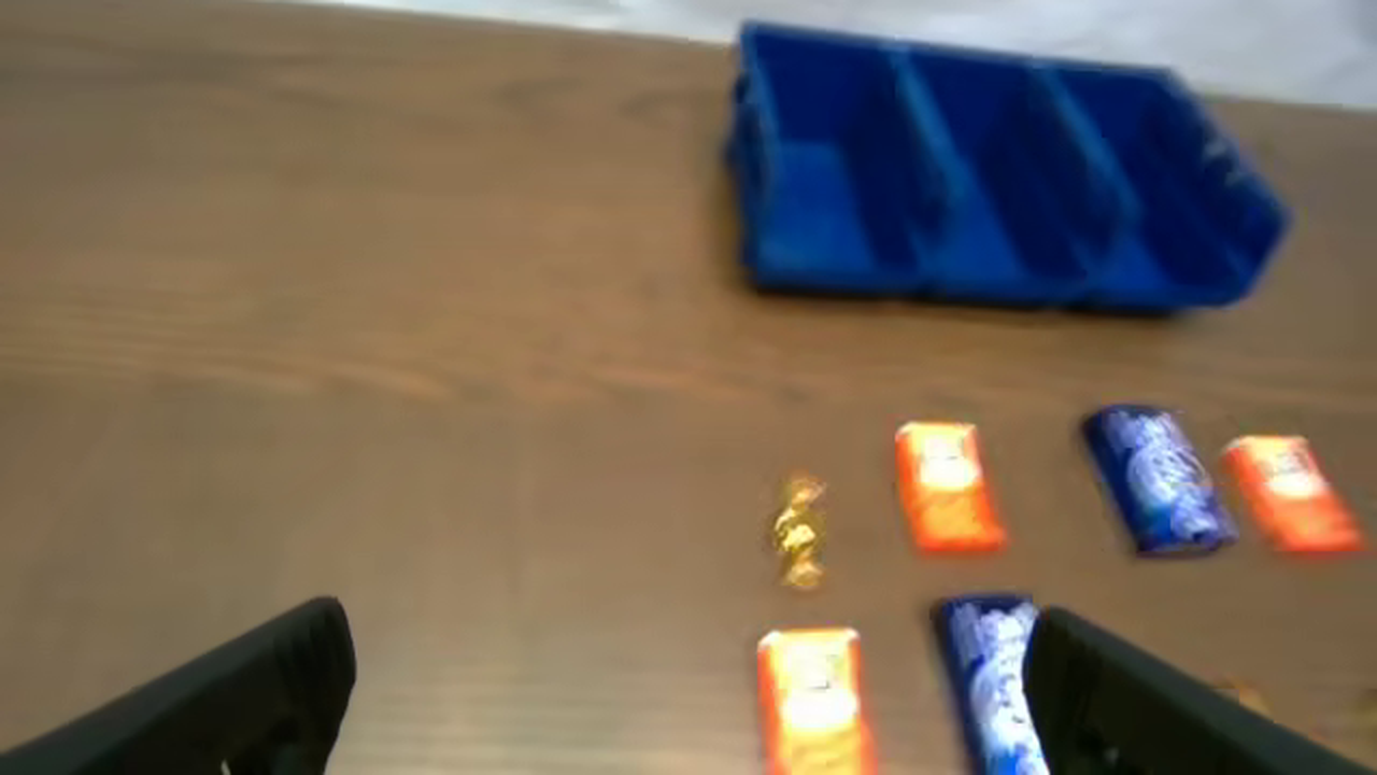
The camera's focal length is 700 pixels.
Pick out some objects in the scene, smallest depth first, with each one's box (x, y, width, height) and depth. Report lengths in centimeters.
1. orange snack packet: [757, 629, 119, 146]; 27.8 cm
2. blue snack packet: [934, 594, 116, 181]; 28.0 cm
3. gold wrapped candy: [1213, 680, 59, 37]; 30.2 cm
4. gold wrapped candy: [772, 474, 52, 116]; 31.7 cm
5. blue snack packet: [1082, 405, 155, 150]; 33.0 cm
6. orange snack packet: [895, 422, 112, 129]; 33.7 cm
7. orange snack packet: [1224, 435, 138, 116]; 36.4 cm
8. blue compartment tray: [727, 24, 560, 288]; 45.2 cm

